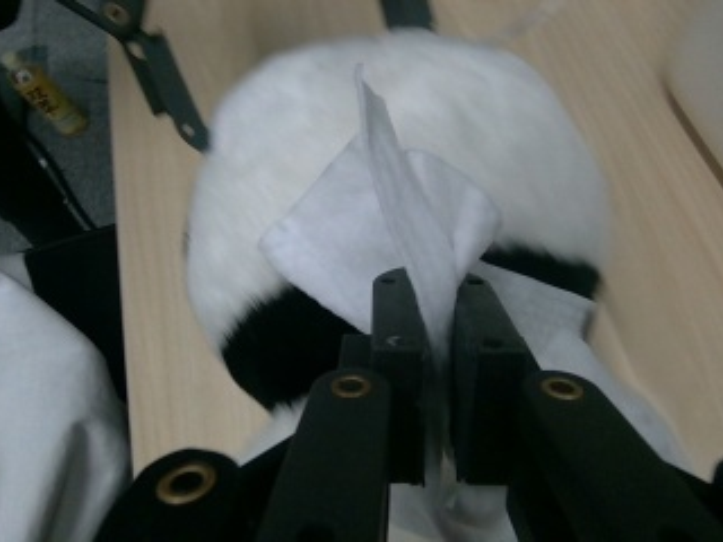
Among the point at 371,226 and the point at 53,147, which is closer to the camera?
the point at 371,226

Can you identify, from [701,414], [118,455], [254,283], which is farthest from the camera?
[118,455]

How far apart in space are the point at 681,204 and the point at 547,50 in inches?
4.74

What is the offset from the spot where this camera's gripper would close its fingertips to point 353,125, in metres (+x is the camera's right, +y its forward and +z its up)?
(-0.014, 0.024, 0.049)

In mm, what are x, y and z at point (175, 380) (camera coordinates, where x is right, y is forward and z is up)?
(-88, 235, -52)

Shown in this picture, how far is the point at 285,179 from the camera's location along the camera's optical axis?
14.3 centimetres

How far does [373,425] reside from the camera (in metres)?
0.06

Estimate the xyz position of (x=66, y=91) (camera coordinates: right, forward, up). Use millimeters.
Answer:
(-730, 1231, 446)

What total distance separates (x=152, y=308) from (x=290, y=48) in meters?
0.18

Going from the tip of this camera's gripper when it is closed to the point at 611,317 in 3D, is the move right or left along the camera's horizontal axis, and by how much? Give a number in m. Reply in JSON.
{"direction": "right", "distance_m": 0.105}

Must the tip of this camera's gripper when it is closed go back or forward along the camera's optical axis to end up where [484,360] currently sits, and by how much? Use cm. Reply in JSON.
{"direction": "back", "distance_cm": 3.9}

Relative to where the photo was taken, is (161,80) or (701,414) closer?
(161,80)

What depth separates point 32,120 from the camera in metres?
1.20

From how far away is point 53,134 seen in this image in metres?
1.18

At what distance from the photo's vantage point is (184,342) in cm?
24.2

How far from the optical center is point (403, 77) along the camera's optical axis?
13.6 centimetres

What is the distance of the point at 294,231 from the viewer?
11.9cm

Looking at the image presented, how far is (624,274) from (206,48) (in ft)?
0.92

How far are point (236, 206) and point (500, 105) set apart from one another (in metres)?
0.08

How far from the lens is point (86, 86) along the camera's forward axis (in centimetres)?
123.0

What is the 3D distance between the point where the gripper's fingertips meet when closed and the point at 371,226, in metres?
0.02

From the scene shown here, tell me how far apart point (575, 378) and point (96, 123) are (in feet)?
4.43

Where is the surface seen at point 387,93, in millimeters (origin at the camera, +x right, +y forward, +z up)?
(7, 136, 49)

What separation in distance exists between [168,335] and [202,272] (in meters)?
0.10

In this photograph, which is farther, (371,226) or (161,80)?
(161,80)

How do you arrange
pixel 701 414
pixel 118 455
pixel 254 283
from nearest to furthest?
pixel 254 283
pixel 701 414
pixel 118 455

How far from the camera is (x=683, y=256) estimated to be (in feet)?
0.77
